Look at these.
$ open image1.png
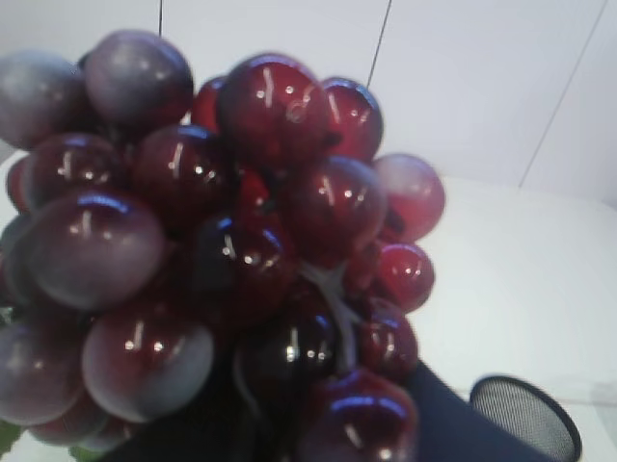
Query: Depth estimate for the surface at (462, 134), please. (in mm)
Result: about 977 mm
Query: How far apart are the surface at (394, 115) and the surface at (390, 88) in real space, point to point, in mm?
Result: about 58 mm
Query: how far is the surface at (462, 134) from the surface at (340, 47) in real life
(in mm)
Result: about 310 mm
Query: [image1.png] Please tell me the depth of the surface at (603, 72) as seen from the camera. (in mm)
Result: about 927 mm
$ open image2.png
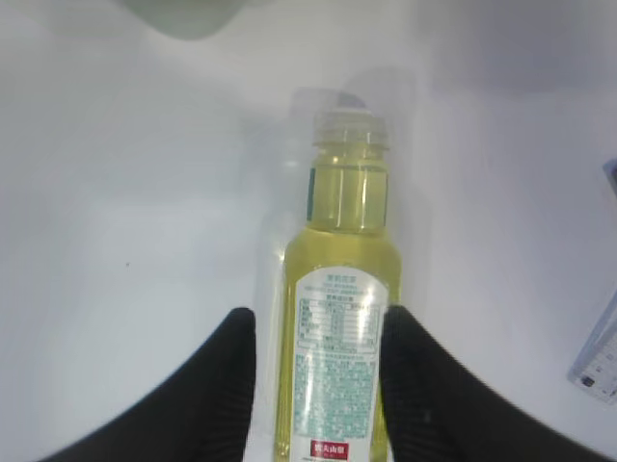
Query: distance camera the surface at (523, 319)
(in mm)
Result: about 279 mm
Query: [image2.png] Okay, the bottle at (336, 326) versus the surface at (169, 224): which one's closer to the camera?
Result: the bottle at (336, 326)
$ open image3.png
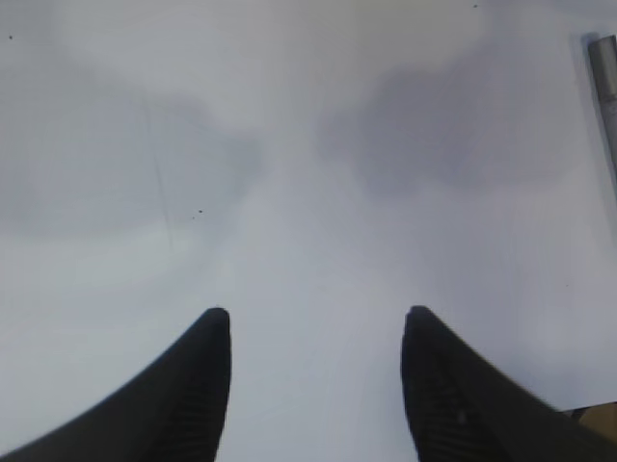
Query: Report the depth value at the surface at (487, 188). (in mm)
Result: about 250 mm
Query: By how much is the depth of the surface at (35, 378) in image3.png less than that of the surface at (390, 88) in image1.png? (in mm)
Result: 691 mm
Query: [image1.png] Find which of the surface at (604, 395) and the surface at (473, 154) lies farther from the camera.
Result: the surface at (473, 154)
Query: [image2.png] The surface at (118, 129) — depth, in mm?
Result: about 281 mm
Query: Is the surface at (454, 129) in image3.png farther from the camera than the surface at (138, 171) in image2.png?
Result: nope
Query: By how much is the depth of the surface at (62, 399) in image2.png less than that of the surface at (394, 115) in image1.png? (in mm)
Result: 646 mm
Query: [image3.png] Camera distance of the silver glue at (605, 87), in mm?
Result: about 244 mm
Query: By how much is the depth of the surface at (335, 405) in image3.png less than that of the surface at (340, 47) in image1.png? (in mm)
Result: 629 mm
